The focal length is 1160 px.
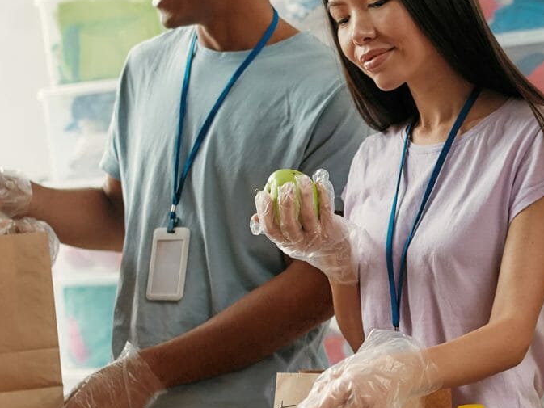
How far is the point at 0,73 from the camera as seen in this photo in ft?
15.8

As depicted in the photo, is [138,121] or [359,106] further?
[138,121]

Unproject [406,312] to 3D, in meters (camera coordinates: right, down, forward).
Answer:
(0.19, 0.15, 1.64)

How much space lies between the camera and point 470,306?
62.2 inches

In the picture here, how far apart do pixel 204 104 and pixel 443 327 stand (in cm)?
78

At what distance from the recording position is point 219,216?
208 centimetres

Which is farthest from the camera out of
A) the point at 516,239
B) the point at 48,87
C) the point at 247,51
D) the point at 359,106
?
the point at 48,87

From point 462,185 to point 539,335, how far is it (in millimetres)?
238

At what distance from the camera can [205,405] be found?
2.04m

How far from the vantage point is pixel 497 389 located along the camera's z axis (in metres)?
1.55

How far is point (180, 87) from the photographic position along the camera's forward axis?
7.32 feet

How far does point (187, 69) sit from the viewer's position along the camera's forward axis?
2.23 m

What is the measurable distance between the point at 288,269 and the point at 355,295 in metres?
0.29

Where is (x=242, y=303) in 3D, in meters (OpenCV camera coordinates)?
(-0.05, 0.17, 1.98)

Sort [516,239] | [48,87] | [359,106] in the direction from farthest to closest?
1. [48,87]
2. [359,106]
3. [516,239]

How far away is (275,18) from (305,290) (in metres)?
0.58

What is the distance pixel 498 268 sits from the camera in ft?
5.18

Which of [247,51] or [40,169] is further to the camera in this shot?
[40,169]

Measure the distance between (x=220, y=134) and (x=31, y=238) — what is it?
41 cm

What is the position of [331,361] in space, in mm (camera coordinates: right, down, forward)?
(197, 515, 3823)

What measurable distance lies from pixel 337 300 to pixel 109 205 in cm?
84

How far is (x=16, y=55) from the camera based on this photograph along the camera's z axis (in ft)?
15.7

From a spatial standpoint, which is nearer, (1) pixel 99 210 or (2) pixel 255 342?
(2) pixel 255 342
